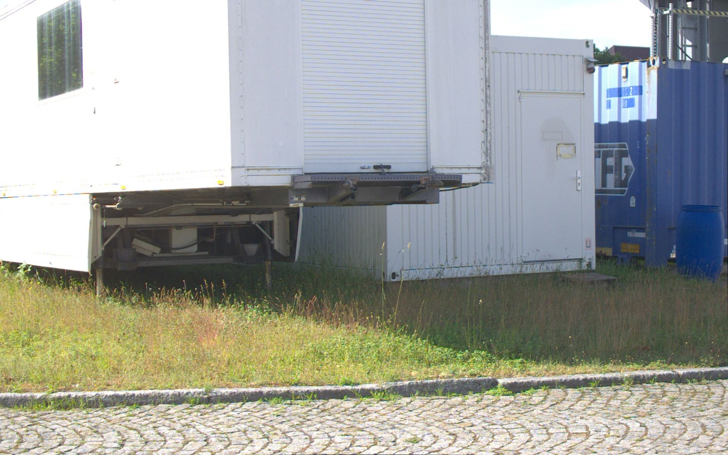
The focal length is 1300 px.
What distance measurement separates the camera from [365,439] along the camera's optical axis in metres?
7.85

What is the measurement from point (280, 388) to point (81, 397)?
4.56ft

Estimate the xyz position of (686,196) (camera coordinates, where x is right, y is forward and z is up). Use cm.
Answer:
(418, 1671, 34)

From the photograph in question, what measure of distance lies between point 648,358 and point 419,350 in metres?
1.80

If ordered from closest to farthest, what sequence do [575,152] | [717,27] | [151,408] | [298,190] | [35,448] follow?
[35,448], [151,408], [298,190], [575,152], [717,27]

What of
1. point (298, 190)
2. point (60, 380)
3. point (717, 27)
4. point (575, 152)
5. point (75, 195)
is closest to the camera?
point (60, 380)

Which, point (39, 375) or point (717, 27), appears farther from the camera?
point (717, 27)

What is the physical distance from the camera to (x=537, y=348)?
33.4 feet

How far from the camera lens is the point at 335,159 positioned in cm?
1061

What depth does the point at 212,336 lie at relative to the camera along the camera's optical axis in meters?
10.7

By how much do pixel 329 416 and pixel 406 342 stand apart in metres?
1.89

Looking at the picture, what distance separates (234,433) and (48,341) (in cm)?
388

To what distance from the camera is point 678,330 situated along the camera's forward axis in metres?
11.1

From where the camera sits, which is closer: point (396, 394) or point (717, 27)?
point (396, 394)

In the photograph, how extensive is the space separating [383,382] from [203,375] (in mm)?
1346

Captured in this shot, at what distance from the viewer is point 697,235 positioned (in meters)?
16.0

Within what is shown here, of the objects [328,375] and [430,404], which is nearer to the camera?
[430,404]

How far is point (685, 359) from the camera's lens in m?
10.0

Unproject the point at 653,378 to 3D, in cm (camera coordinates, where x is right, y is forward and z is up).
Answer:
(214, 952, -113)

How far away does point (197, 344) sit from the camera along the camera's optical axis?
10942 millimetres

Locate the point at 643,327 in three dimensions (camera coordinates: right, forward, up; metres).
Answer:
(2.38, 11.00, -0.88)

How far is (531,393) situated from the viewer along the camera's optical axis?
9255 mm

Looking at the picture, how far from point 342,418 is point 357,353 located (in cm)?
174
